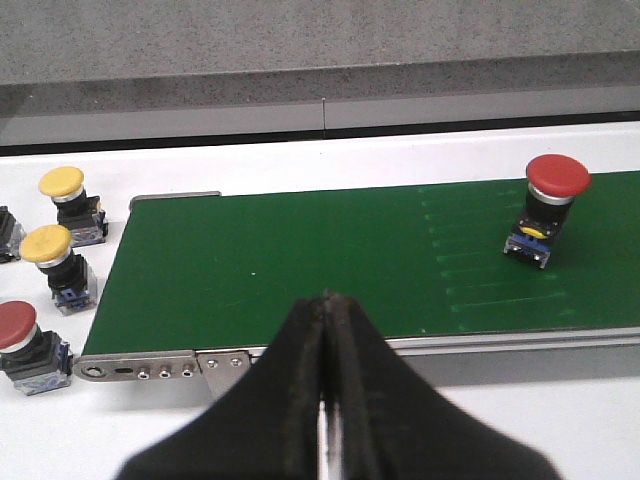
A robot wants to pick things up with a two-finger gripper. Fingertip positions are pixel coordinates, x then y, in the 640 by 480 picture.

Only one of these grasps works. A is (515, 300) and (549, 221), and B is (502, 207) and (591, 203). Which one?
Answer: B

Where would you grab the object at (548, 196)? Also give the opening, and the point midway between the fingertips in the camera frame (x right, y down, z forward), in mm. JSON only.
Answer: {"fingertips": [[501, 191], [593, 219]], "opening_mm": 61, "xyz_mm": [155, -9, 340]}

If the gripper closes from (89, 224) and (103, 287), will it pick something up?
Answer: No

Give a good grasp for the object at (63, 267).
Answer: [[22, 276], [96, 254]]

